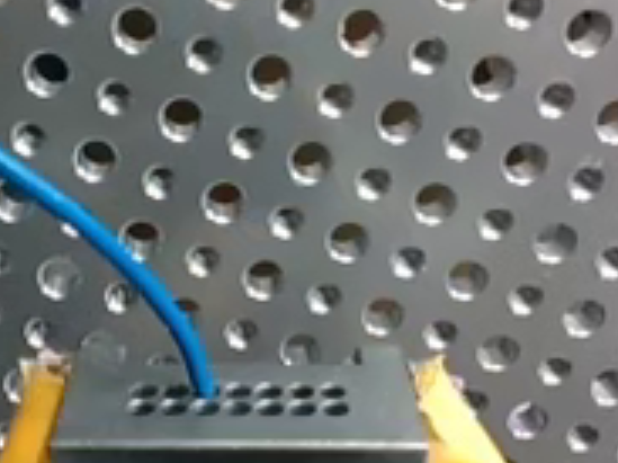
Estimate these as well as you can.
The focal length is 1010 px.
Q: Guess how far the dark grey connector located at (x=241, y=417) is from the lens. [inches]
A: Roughly 4.5 in.
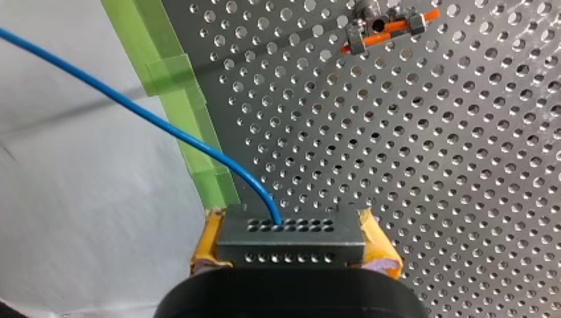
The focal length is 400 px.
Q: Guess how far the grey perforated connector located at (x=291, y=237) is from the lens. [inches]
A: Roughly 4.3 in.
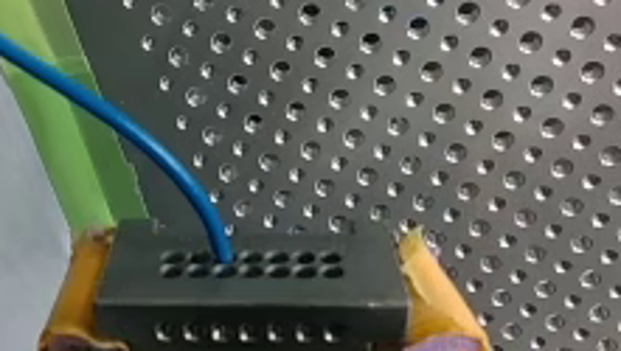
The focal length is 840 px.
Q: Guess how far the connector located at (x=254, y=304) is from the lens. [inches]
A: Roughly 4.3 in.
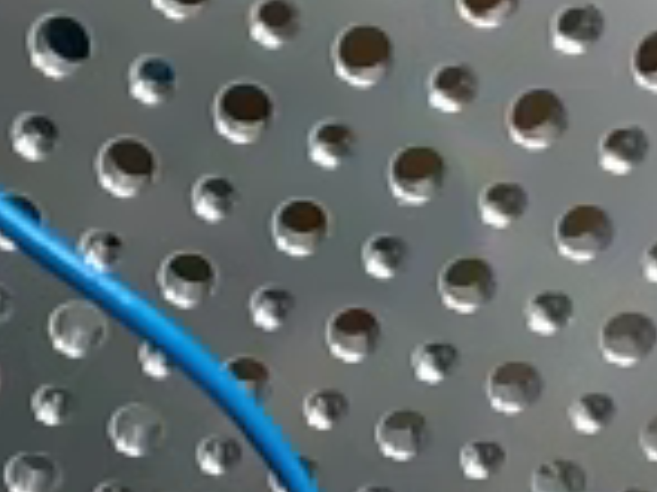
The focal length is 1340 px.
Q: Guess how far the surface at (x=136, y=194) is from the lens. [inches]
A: Roughly 8.3 in.
